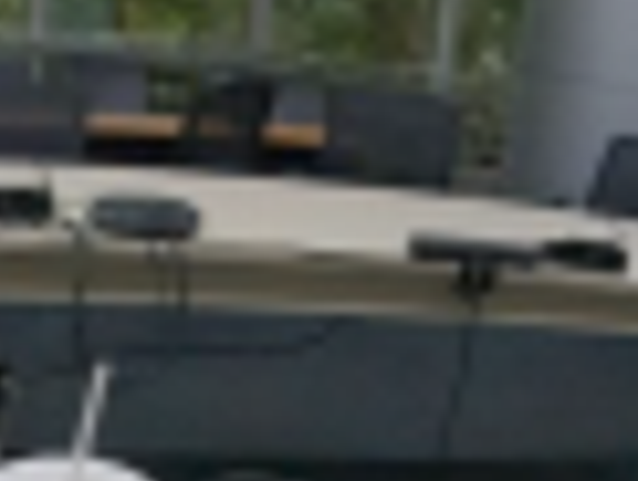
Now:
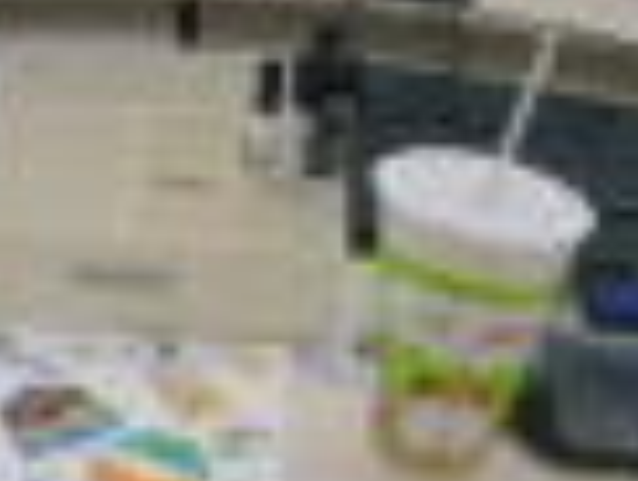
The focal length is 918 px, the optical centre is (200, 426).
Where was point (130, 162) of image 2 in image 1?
out of view
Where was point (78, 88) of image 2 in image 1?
out of view
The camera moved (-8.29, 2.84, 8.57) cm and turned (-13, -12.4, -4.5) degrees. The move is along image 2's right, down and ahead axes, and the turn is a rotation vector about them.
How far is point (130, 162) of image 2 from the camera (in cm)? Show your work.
Match in image 1: out of view, so can't triangulate
Depth by eye ≈ 50.5 cm
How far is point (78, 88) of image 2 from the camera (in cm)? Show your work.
Match in image 1: out of view, so can't triangulate
Depth by eye ≈ 52.9 cm
